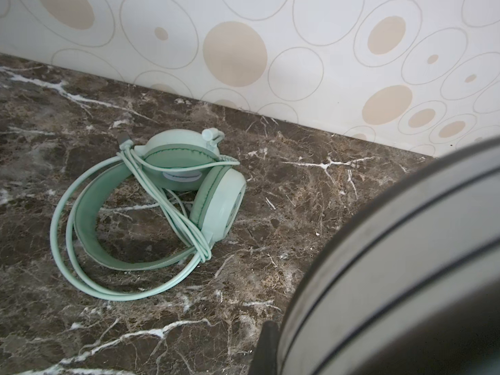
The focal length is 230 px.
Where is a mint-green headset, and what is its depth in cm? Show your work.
Position in the image: (181, 162)
Edges: (102, 161), (199, 262)
Apparent size = √((199 − 102)² + (262 − 161)²) = 140 px
Physical size ≈ 17.5 cm
Distance = focal length × physical size / apparent size = 230 × 17.5 / 140 = 28.8 cm
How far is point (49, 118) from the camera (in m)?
0.33
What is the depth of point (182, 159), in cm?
28.5
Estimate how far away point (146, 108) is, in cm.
39.1
